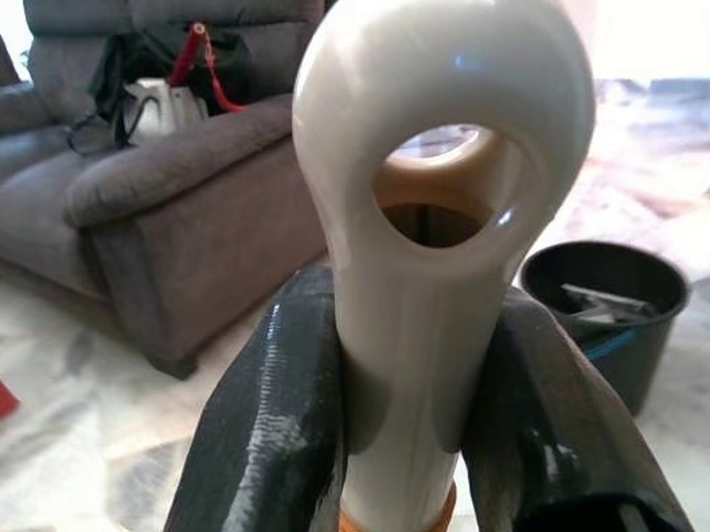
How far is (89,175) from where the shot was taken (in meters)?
0.99

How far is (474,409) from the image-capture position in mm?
80

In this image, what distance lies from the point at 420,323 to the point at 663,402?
1121mm

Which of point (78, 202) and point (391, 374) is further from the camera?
point (78, 202)

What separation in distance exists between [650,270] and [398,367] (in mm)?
1047

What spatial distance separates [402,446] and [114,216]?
98.2cm

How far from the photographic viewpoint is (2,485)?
3.427 ft

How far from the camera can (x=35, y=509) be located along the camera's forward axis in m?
0.99

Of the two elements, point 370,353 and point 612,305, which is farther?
point 612,305

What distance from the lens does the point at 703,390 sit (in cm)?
101.4

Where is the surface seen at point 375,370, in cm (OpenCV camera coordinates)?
(0.3, 1.3, 7.0)

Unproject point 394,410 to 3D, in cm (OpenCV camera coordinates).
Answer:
(0.5, 1.9, 7.3)

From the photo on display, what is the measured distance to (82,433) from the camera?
113.4cm

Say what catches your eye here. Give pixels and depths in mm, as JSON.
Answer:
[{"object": "broom handle", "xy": [439, 198], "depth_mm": 69}]

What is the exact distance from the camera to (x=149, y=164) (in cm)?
97.0

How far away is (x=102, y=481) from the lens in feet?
3.36

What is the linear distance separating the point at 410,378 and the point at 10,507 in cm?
120.3
